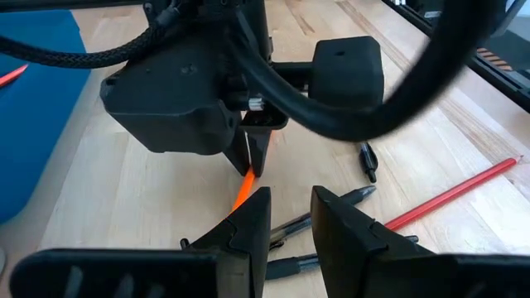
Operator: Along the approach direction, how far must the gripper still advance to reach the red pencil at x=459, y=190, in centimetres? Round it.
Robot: 10 centimeters
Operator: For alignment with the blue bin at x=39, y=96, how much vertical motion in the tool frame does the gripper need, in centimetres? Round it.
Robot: 2 centimeters up
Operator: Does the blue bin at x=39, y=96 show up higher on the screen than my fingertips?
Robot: yes
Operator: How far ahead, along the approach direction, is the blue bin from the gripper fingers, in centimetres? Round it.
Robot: 14 centimeters
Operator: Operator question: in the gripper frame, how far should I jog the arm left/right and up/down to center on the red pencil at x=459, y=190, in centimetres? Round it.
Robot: 15 centimeters right; 5 centimeters down
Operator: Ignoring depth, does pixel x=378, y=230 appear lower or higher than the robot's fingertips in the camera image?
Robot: lower
